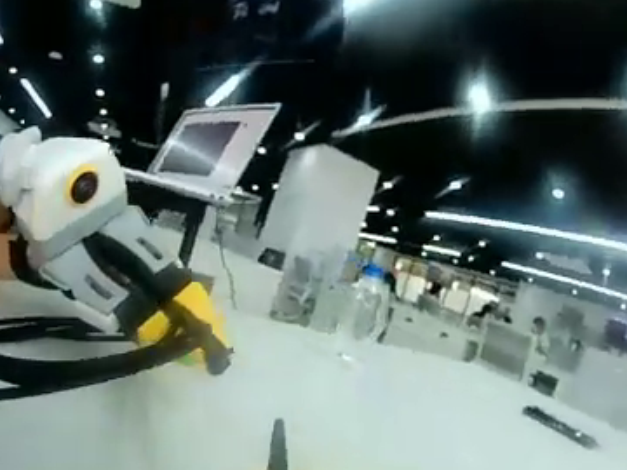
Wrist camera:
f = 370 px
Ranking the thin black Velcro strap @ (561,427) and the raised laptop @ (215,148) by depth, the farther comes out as the raised laptop.
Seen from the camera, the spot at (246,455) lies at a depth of 0.2 metres.
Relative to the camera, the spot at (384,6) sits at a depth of 2.5 metres.
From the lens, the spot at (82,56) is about 3.7 metres away.
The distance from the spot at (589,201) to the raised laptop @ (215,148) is 4.6 metres.
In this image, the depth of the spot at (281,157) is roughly 5.6 metres.
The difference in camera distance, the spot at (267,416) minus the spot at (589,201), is -3.4 metres.
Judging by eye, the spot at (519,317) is 4.9 metres from the camera.
